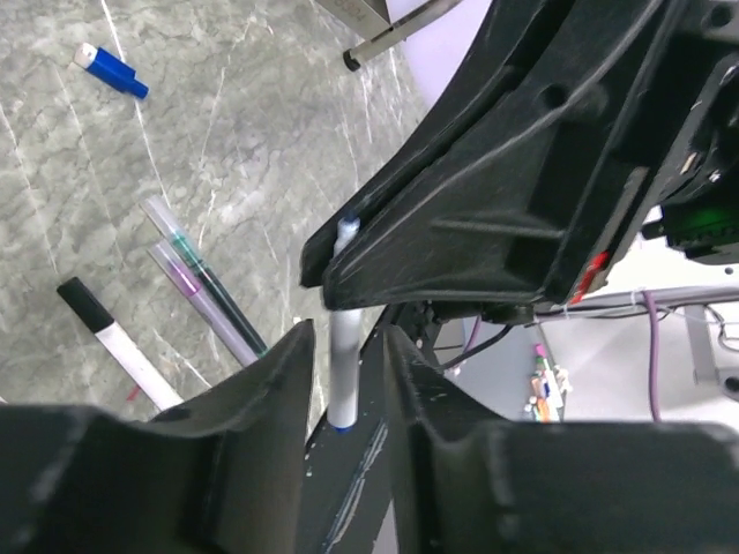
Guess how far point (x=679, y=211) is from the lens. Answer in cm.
I'd estimate 22.0 cm.
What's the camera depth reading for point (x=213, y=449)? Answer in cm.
I'd say 5.2 cm.
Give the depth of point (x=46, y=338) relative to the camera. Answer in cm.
About 22.6 cm from the camera.
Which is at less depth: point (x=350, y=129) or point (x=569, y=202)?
Point (x=569, y=202) is closer to the camera.
